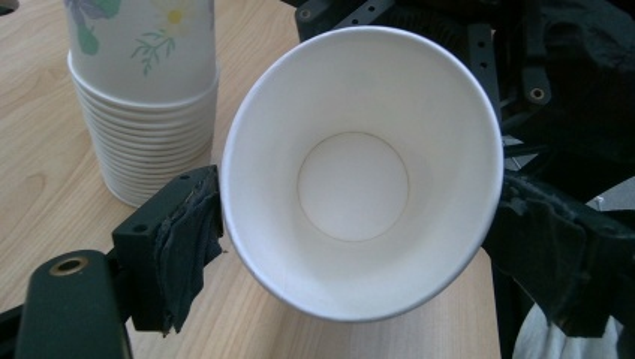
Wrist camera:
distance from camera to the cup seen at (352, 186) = 13 centimeters
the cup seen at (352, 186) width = 7 centimeters
